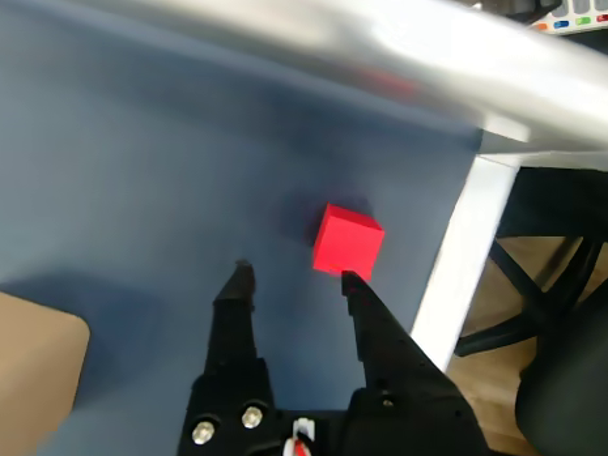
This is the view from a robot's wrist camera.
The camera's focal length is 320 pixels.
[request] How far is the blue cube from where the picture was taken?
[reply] I can't see the blue cube here.
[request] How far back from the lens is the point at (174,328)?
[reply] 21 centimeters
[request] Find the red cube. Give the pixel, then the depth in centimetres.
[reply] (348,242), 17 centimeters
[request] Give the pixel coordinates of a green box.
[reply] No green box in view, so I can't say.
